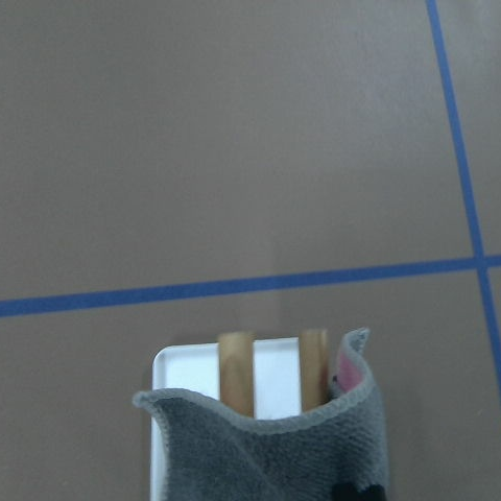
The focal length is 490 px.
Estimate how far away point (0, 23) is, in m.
0.331
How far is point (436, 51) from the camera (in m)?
0.433
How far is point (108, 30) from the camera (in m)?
0.352
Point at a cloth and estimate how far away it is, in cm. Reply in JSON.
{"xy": [321, 454], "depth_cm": 17.4}
